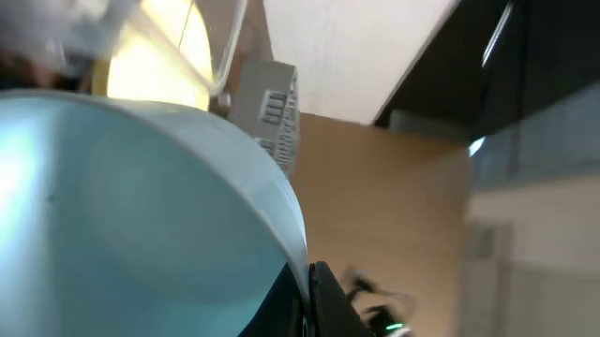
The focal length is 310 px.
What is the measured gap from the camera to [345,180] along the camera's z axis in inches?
46.32

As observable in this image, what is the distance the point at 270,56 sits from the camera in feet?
2.621

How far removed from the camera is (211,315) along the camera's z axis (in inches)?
5.53

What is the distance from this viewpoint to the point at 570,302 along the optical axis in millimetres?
1543

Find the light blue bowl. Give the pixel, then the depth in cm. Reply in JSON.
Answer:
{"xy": [141, 215], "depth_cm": 13.5}

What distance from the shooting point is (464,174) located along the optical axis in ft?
3.943

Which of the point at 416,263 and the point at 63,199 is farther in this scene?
the point at 416,263

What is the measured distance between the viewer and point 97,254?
0.442 ft

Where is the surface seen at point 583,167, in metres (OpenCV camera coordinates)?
(1.398, -0.010, 1.498)

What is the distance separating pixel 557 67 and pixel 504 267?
46.84 inches

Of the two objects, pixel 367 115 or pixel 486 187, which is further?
pixel 486 187

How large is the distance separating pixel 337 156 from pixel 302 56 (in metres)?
0.481

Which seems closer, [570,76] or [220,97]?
[220,97]

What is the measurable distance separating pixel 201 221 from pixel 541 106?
208.8 centimetres

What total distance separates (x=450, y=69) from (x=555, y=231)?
1.038 metres

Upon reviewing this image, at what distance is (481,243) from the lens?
2.066 metres

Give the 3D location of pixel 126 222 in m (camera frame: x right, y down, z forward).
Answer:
(-0.079, 0.024, 0.136)

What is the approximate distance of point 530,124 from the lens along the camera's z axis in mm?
1737
